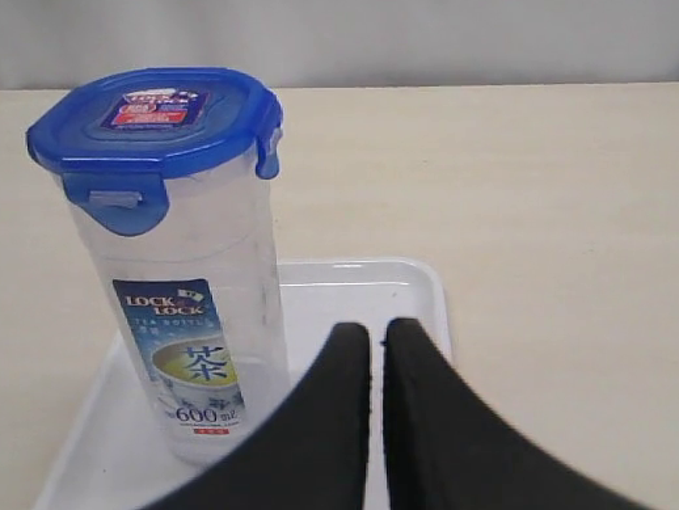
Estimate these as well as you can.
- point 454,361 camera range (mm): 380
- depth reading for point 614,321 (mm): 398
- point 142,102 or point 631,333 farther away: point 631,333
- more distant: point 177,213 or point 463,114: point 463,114
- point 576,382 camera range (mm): 364
